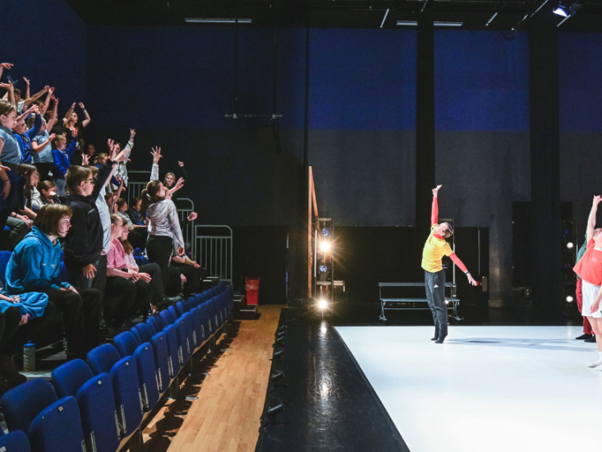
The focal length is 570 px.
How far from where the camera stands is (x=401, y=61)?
37.4 ft

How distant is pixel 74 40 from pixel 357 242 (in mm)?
6368

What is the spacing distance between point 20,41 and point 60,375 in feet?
23.5

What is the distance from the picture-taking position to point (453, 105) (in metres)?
11.4

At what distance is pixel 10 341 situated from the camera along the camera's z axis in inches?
125

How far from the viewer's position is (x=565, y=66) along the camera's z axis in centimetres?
1145

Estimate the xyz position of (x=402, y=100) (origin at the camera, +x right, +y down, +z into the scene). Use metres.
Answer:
(2.02, -2.49, 11.35)

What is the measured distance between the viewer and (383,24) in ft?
37.0

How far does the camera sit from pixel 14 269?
141 inches

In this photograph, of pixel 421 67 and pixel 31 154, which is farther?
pixel 421 67

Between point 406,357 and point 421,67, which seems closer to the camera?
point 406,357

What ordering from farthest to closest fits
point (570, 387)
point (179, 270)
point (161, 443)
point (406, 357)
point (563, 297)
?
point (563, 297) → point (179, 270) → point (406, 357) → point (570, 387) → point (161, 443)

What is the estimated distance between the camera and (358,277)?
445 inches

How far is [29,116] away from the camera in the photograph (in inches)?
236

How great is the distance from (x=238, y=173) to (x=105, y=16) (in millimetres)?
3851

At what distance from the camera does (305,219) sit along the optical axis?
797cm

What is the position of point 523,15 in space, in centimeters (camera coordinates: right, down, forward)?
(425, -402, 1091)

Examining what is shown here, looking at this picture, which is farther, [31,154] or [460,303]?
[460,303]

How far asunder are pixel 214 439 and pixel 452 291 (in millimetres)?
7386

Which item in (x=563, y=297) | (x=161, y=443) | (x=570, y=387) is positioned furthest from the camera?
(x=563, y=297)

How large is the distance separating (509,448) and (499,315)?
7.10 m

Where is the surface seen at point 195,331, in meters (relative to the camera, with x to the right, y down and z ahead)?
(-0.86, 0.86, 4.66)

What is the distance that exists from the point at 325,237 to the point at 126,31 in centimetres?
552
